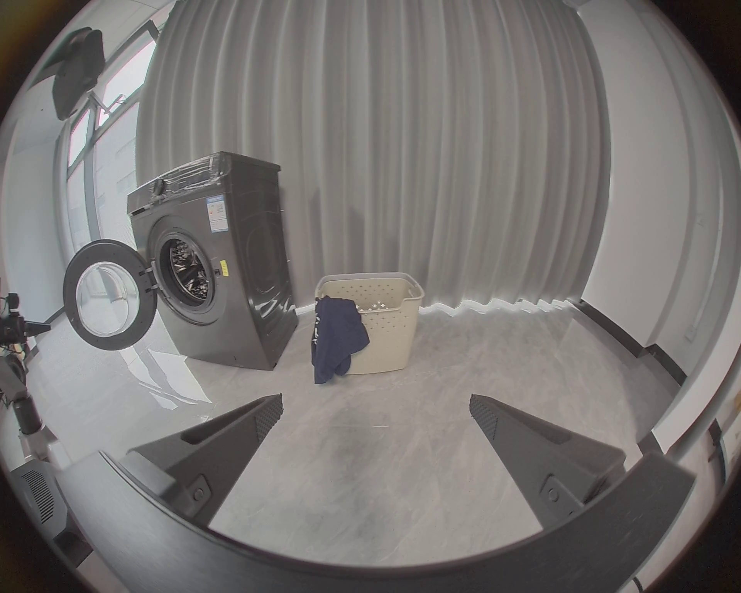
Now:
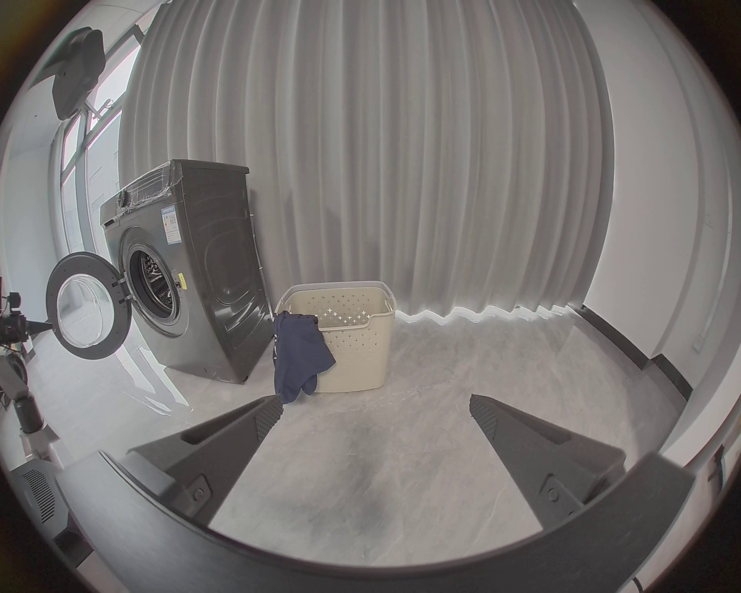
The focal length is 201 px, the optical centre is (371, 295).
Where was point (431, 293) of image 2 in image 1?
[443, 286]
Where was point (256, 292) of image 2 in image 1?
[283, 284]
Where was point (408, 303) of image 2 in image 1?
[424, 295]
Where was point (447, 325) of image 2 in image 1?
[457, 316]
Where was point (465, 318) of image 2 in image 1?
[473, 310]
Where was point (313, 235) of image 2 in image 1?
[336, 231]
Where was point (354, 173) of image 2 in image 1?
[377, 175]
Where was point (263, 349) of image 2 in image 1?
[288, 339]
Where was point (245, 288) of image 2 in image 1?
[276, 278]
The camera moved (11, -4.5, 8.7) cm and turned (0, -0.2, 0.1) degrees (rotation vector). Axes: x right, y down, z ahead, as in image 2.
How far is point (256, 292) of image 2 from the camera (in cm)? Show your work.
Match in image 1: (283, 284)
Lens distortion: too large to triangulate
Depth ≈ 85.3 cm
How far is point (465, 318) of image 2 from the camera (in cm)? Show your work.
Match in image 1: (473, 310)
Lens distortion: too large to triangulate
Depth ≈ 117.6 cm
